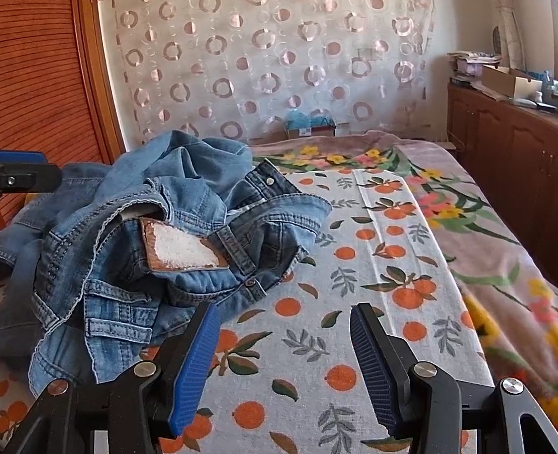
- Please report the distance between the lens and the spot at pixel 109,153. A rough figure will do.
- 1.35 metres.
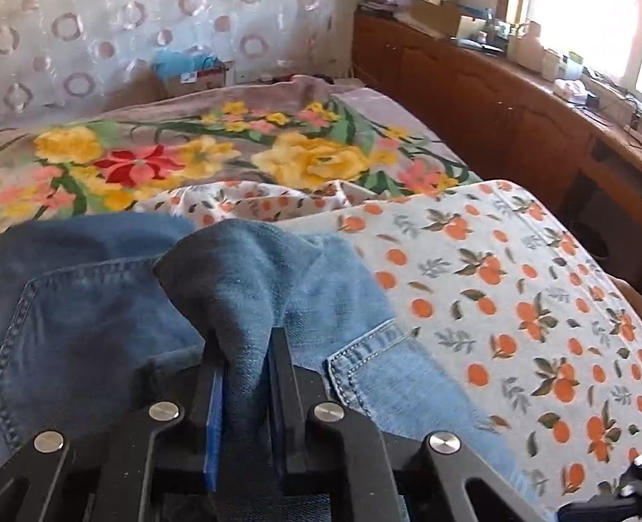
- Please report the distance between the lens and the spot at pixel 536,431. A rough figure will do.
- 0.24 metres.
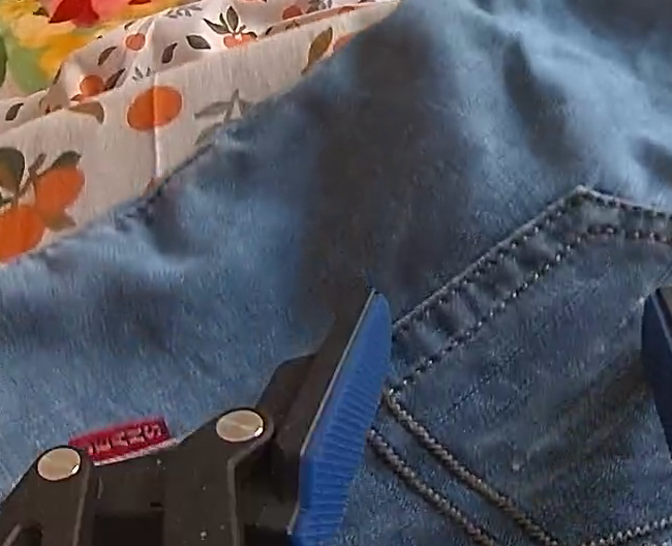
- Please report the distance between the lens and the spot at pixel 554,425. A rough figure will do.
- 0.11 metres.
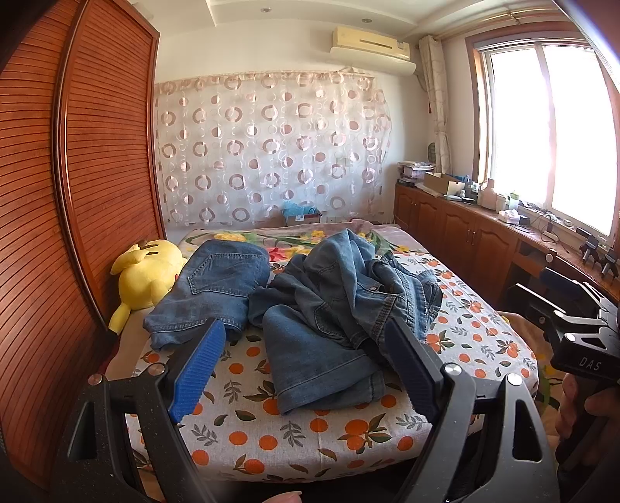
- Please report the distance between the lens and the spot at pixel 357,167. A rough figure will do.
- 2.07 metres.
